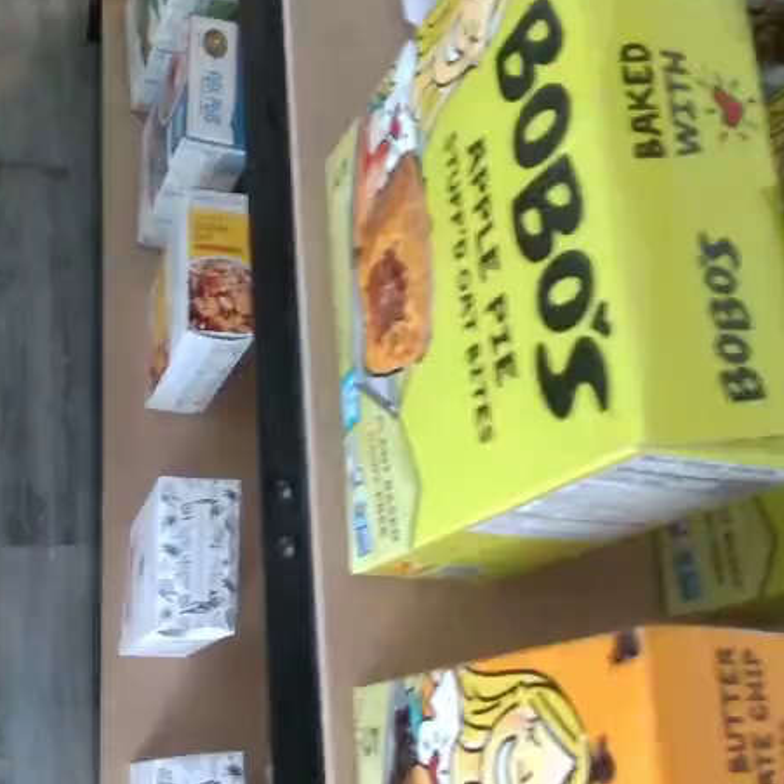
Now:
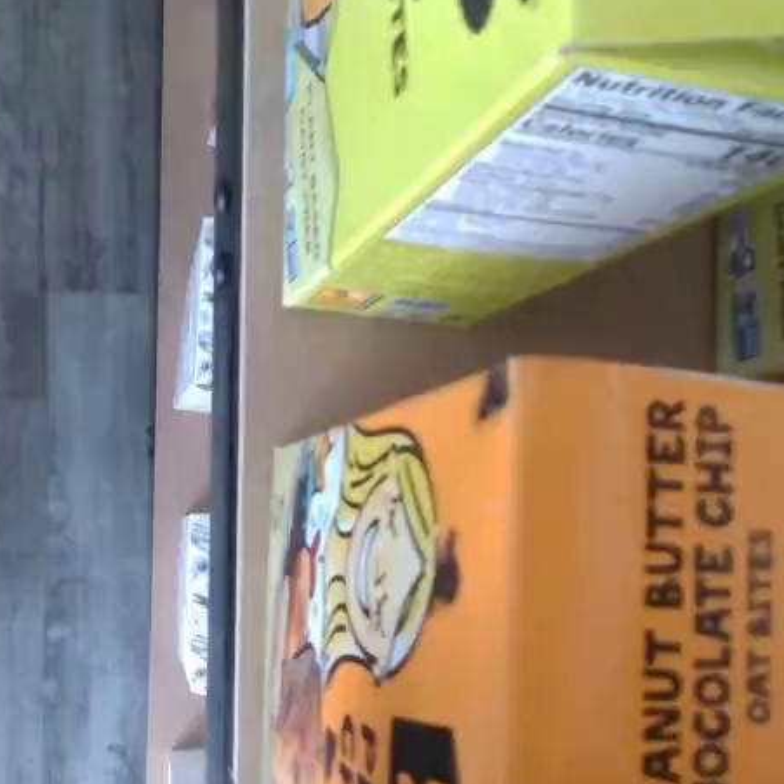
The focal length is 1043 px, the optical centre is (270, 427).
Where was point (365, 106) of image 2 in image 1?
[448, 444]
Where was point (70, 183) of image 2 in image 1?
[13, 446]
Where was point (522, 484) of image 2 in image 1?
[657, 701]
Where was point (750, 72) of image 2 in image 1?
[737, 453]
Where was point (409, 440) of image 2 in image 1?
[539, 678]
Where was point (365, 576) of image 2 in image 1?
[507, 777]
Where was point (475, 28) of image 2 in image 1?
[559, 417]
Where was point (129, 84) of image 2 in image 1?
[67, 357]
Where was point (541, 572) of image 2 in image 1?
[676, 755]
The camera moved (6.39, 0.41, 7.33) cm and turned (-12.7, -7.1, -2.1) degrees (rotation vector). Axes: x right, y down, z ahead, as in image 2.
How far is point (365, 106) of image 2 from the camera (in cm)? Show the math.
Same point in image 1: (448, 444)
Lens distortion: small
Without the rotation = (448, 444) rotated by (12.7, 7.1, 2.1) degrees = (594, 216)
Disparity in x = 594 − 365 = 229 px
Pixels from centre = 594 − 270 = 324 px
Depth = (focal length × move right − pixels from centre × move ahead) / disparity = (1043 × 6.39 − 324 × 7.33) / 229 = (6664.77 − 2374.92) / 229 = 4289.85 / 229 = 18.7 cm
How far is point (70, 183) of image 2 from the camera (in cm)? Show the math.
Same point in image 1: (13, 446)
Lens distortion: small
Without the rotation = (13, 446) rotated by (12.7, 7.1, 2.1) degrees = (147, 207)
Disparity in x = 147 − 70 = 77 px
Pixels from centre = 147 − 270 = -123 px
Depth = (focal length × move right − pixels from centre × move ahead) / disparity = (1043 × 6.39 − (-123) × 7.33) / 77 = (6664.77 − (-901.59)) / 77 = 7566.36 / 77 = 98.3 cm
